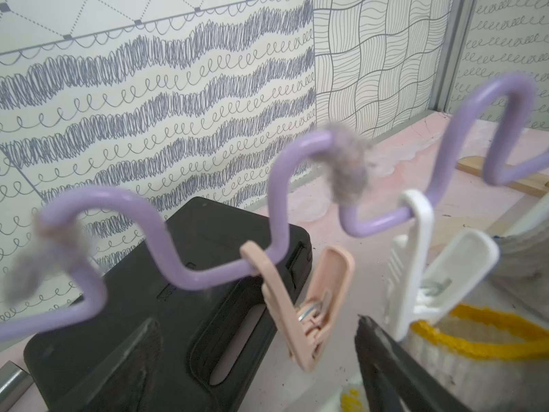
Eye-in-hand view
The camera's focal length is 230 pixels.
Estimate depth: pixel (129, 186). I need it in cm. Format: JSON
=> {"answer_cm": 29.6}
Is the camera closer to pixel (358, 15) than to pixel (456, 242)? Format: JSON
=> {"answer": false}
Kindly provide the distance between pixel (358, 15) and pixel (204, 228). I need it in cm. Format: JSON
=> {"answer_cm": 40.6}
What is the depth value of pixel (318, 205)? I need it in cm. Format: JSON
=> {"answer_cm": 38.0}
depth check: pixel (234, 130) vs pixel (204, 228), which is farther
Format: JSON
=> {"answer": "pixel (234, 130)"}
How far off is pixel (150, 100) from whoever took this picture? I need it in cm. Format: JSON
=> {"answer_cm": 26.8}
Give me the direct distance from pixel (456, 242) to pixel (150, 100). I need it in cm. Format: JSON
=> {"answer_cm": 31.1}
